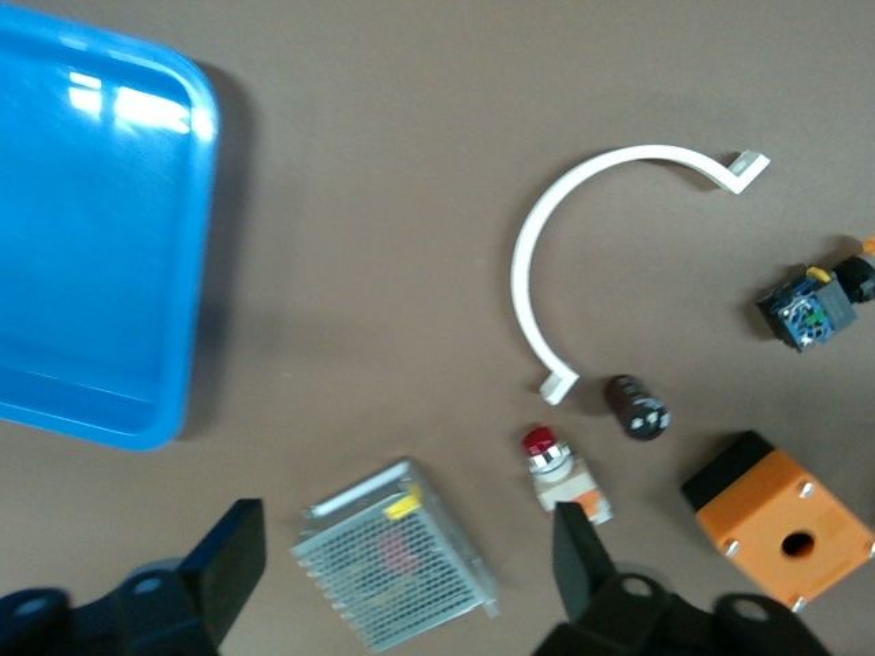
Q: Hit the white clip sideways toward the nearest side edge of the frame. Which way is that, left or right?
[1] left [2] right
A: 2
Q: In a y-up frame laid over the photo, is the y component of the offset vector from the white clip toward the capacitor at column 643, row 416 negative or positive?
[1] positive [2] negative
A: 2
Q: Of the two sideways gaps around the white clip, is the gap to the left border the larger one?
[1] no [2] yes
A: 2
